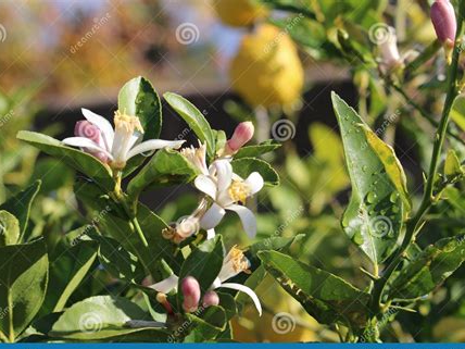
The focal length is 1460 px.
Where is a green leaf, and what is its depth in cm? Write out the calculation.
Position in the image: (372, 186)
Edge pixels: (332, 92), (385, 258)
Span in pixels = sqrt((385 - 332)**2 + (258 - 92)**2) = 174 px
True span ~ 7.9 cm
Depth = focal length * true span / span in pixels = 1460 * 7.9 / 174 = 66.3 cm
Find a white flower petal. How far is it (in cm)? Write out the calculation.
Position in the image: (153, 146)
Edge pixels: (128, 151), (184, 140)
Span in pixels = sqrt((184 - 128)**2 + (151 - 140)**2) = 57 px
True span ~ 2.5 cm
Depth = focal length * true span / span in pixels = 1460 * 2.5 / 57 = 64.0 cm
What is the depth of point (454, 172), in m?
0.638
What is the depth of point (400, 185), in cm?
64.2
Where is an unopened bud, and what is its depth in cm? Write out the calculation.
Position in the image: (190, 294)
Edge pixels: (190, 276), (190, 311)
Span in pixels = 311 - 276 = 35 px
True span ~ 1.5 cm
Depth = focal length * true span / span in pixels = 1460 * 1.5 / 35 = 62.6 cm
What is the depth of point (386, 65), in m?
0.808
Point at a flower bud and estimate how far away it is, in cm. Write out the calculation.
Position in the image: (90, 135)
Edge pixels: (80, 120), (107, 161)
Span in pixels = sqrt((107 - 80)**2 + (161 - 120)**2) = 49 px
True span ~ 2.2 cm
Depth = focal length * true span / span in pixels = 1460 * 2.2 / 49 = 65.6 cm
